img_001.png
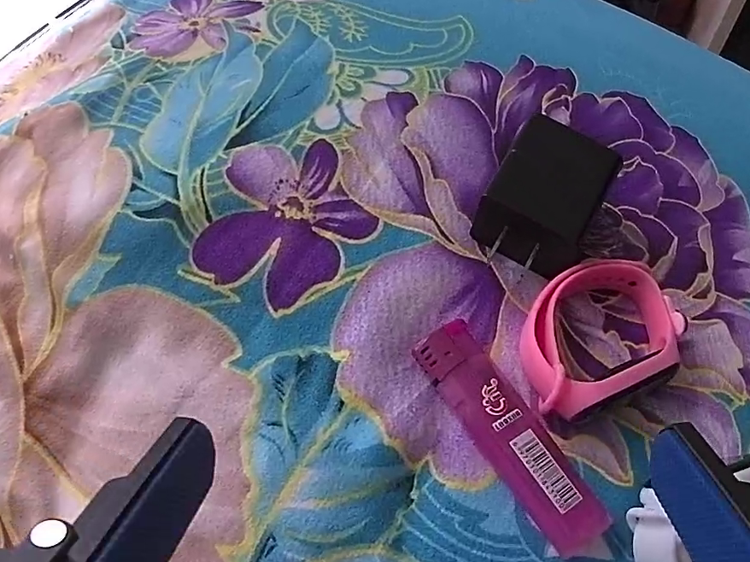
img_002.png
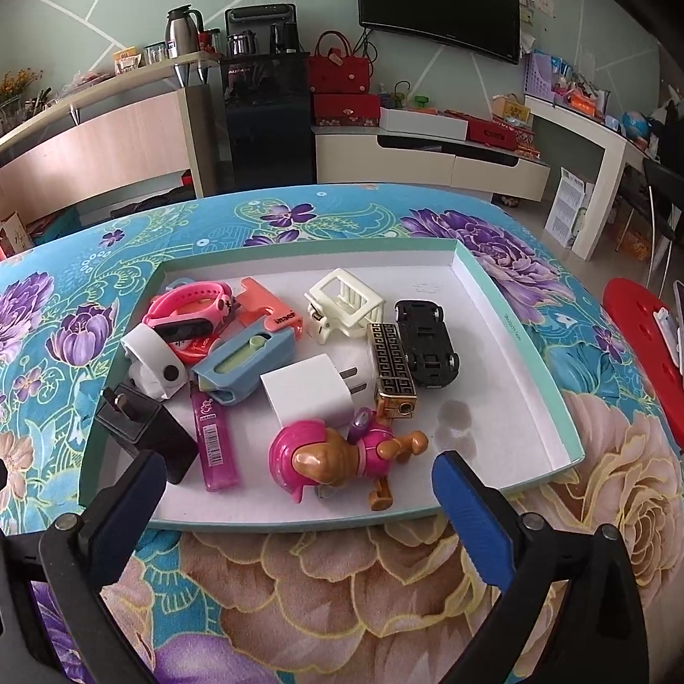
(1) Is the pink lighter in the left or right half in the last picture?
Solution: Left
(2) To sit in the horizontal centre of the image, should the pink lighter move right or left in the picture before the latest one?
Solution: Left
